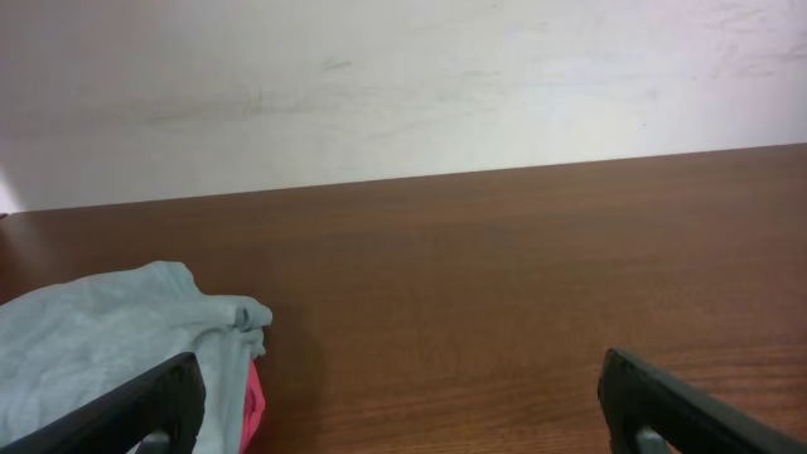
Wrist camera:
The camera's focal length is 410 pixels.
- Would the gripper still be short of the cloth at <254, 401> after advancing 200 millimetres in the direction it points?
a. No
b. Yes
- a. No
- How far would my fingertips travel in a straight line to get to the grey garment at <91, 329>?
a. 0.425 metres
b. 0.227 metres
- b. 0.227 metres
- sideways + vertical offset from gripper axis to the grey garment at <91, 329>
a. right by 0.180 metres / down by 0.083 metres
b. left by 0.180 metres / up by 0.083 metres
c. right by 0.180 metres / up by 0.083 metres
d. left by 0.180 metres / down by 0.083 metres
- d. left by 0.180 metres / down by 0.083 metres
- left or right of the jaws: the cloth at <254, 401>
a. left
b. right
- a. left
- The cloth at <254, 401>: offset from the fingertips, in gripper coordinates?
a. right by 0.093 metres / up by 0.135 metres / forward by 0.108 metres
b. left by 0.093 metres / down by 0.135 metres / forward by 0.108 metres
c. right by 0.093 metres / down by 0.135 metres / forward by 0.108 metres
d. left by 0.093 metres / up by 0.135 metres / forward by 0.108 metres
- b. left by 0.093 metres / down by 0.135 metres / forward by 0.108 metres
